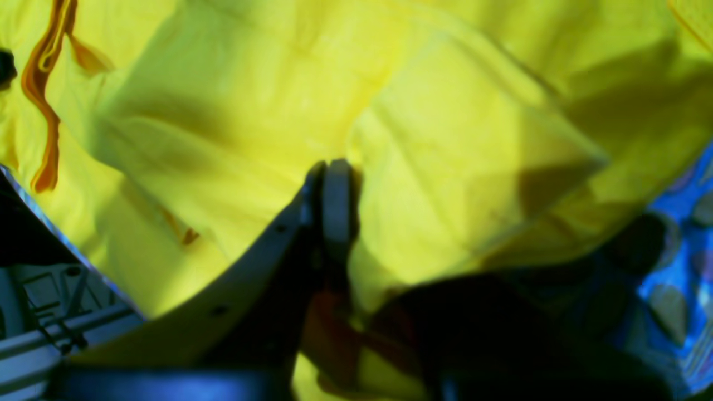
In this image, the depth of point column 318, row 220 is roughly 9.1 centimetres.
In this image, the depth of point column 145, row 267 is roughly 16.9 centimetres.
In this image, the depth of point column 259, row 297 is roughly 6.0 centimetres.
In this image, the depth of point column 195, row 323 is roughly 5.2 centimetres.
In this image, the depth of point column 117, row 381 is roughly 3.8 centimetres.
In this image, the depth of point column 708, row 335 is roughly 8.1 centimetres.
